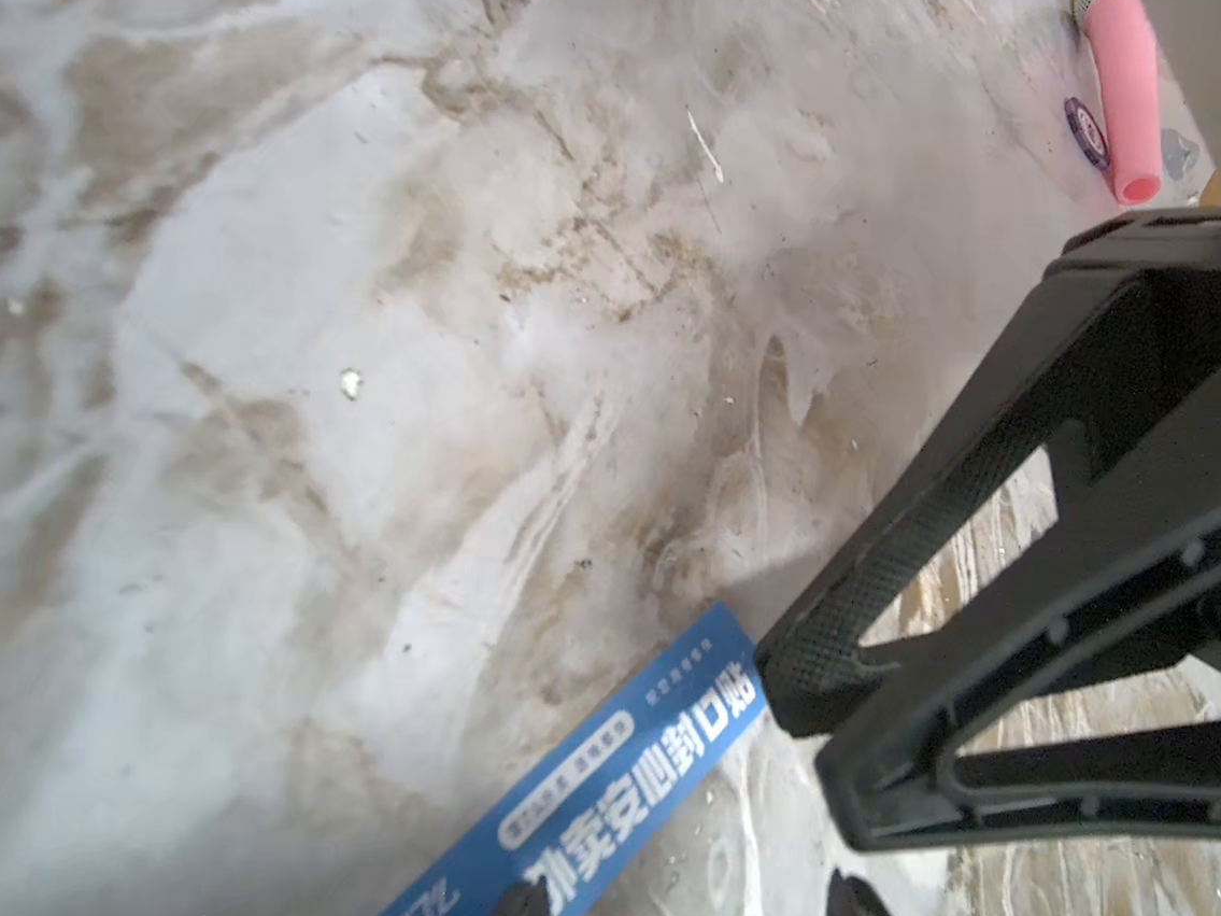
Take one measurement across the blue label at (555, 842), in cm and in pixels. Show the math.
True size: about 2.0 cm
Edges: (508, 793), (603, 892)
Apparent size = sqrt((603 - 508)^2 + (892 - 793)^2) = 137 px
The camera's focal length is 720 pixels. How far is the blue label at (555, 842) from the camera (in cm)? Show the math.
Depth = focal length * true size / apparent size = 720 * 2.0 / 137 = 10.5 cm
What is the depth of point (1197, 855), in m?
0.23
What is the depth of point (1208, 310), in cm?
10.0
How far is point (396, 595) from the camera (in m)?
0.10
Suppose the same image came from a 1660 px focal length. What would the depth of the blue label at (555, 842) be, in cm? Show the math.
Depth = focal length * true size / apparent size = 1660 * 2.0 / 137 = 24.2 cm
